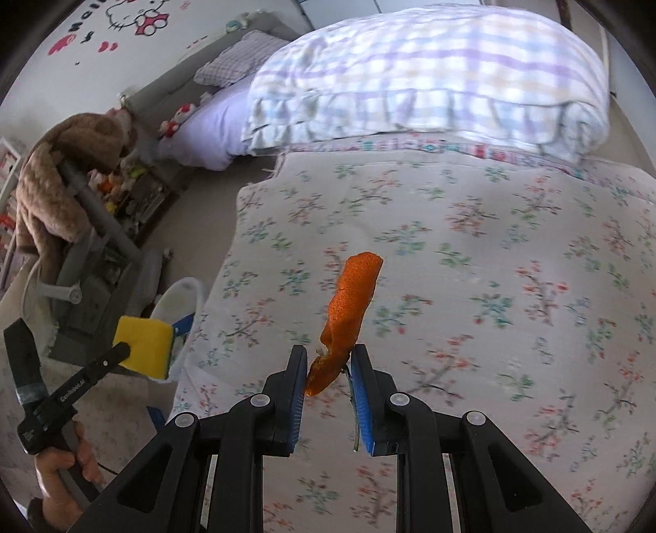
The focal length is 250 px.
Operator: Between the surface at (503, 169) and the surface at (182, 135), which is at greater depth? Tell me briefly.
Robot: My answer is the surface at (182, 135).
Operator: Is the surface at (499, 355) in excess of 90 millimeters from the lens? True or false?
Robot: true
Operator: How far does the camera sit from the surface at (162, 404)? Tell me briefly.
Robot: The camera is 688 millimeters from the surface at (162, 404).
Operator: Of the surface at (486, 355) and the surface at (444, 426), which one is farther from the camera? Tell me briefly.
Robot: The surface at (486, 355) is further.
